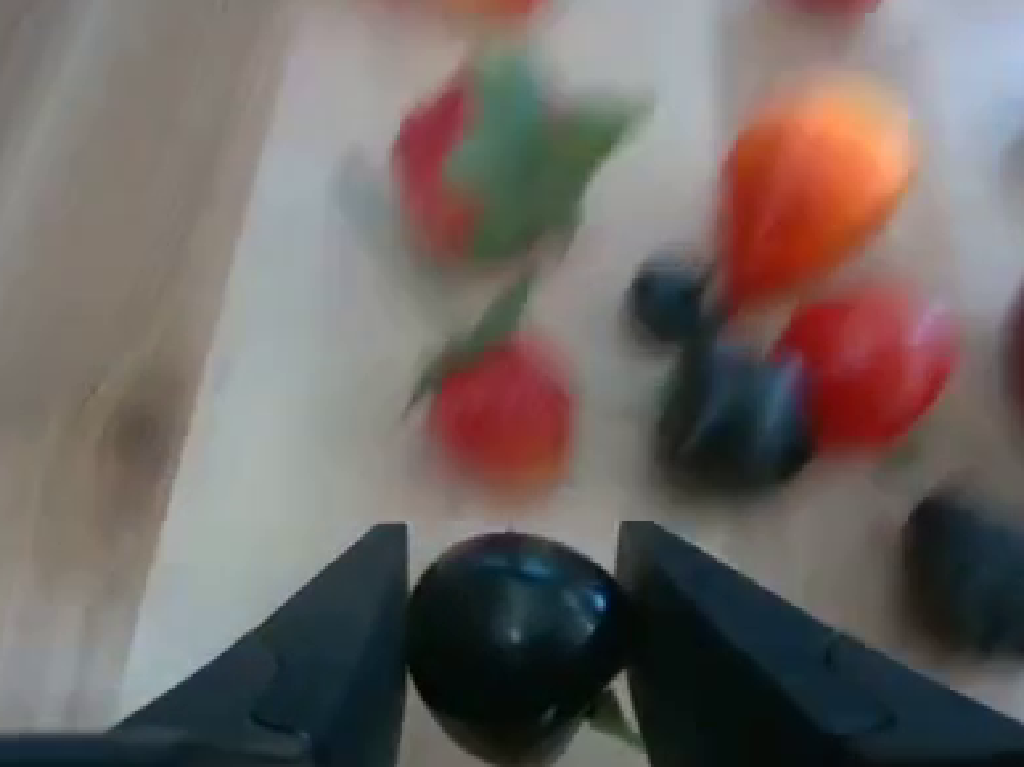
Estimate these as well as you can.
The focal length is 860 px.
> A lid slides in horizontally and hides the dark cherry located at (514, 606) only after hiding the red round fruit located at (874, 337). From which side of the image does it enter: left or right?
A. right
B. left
A
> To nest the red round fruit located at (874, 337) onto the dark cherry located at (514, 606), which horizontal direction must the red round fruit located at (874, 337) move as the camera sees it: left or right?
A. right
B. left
B
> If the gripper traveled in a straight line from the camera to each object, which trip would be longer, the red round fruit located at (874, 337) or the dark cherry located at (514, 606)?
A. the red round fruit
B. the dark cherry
A
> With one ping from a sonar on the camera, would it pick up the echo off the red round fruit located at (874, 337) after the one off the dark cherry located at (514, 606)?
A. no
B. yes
B
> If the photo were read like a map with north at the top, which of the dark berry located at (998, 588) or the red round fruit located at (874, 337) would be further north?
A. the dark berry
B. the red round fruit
B
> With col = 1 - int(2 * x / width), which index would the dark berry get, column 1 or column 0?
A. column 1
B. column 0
B
